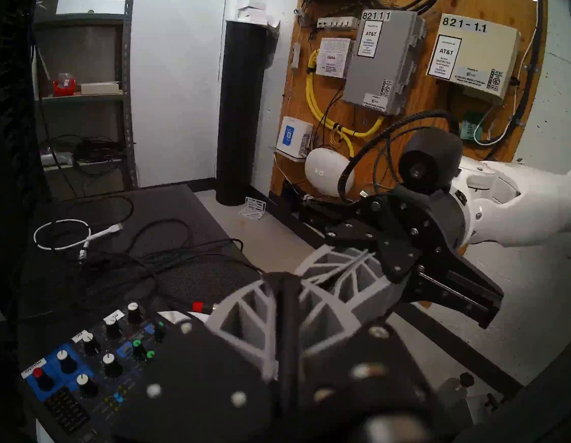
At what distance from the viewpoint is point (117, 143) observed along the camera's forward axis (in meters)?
1.293

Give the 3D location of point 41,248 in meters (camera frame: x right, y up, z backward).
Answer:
(-0.387, -0.046, -0.323)

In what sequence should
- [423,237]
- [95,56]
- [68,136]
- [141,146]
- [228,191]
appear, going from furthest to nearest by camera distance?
[228,191] > [141,146] > [68,136] > [95,56] > [423,237]

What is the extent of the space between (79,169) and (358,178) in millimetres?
1394

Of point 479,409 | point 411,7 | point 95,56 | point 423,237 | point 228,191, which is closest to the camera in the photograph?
point 423,237

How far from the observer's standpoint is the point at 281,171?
158.8cm

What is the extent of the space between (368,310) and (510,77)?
996 millimetres

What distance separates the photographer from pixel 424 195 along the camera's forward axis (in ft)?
0.493

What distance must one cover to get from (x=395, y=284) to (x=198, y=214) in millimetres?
445

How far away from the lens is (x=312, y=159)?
3.905 ft

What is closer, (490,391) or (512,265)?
(512,265)

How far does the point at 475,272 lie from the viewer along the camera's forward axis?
0.129m

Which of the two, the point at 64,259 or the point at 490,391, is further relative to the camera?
the point at 490,391

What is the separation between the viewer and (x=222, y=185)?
5.805 feet

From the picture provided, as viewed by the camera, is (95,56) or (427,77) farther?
(95,56)

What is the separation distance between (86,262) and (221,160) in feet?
4.846

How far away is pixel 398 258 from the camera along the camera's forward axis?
13.1cm

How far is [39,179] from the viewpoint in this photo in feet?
1.657

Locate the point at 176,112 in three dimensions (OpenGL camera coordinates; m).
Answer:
(-0.722, 0.720, -1.536)

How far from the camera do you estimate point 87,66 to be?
3.505ft

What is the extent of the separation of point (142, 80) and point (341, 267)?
1706 millimetres

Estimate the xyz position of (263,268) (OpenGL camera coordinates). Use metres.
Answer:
(-0.118, -0.254, -1.345)

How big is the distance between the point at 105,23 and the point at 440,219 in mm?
1649
